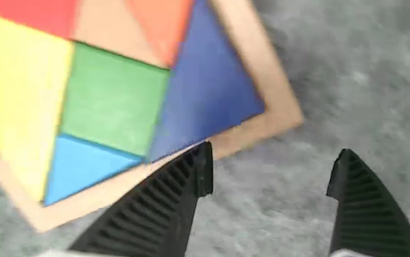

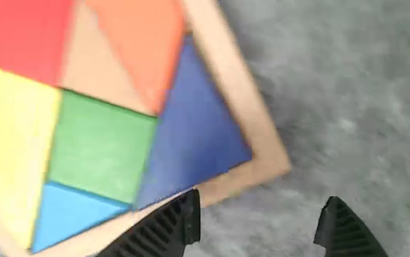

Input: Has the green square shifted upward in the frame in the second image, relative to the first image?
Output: no
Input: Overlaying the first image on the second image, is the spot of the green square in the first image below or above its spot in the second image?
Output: above
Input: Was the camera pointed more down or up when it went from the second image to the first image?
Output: down
